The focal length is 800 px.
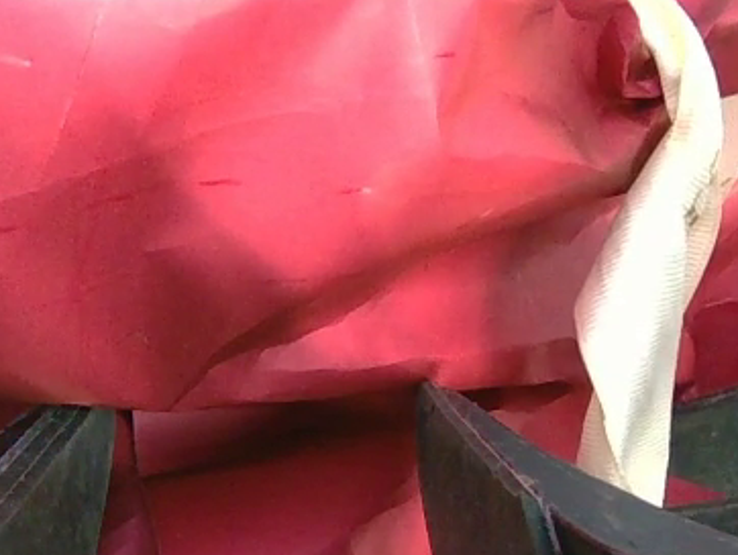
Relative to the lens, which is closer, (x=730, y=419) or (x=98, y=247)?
(x=98, y=247)

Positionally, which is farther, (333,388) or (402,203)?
(333,388)

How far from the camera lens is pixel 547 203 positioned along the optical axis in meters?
0.133

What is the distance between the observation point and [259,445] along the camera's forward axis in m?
0.144

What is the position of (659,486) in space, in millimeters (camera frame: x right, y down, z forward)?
(53, 39, 153)

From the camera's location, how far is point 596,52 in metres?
0.134

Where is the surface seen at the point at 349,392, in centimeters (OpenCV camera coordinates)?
(-0.4, 2.0, 14.1)

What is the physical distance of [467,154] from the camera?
0.113m

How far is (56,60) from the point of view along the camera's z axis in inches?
3.39

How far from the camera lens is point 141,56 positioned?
0.090 m

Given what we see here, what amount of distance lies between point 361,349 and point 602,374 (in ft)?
0.136

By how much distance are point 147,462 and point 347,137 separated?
6.8 centimetres

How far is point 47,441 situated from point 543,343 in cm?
9.6

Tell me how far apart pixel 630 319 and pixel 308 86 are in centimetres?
7.5

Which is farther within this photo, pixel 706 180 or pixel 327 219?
pixel 706 180

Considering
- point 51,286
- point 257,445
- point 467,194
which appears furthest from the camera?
point 257,445

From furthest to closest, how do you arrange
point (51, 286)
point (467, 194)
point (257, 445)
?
point (257, 445)
point (467, 194)
point (51, 286)

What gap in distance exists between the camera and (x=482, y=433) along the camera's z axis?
0.114 meters

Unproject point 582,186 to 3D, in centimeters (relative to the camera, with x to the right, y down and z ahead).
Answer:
(3.4, -1.5, 13.5)

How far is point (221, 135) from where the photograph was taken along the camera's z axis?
97 mm

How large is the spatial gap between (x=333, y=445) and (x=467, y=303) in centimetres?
3.6

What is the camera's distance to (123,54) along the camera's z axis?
8.9 centimetres
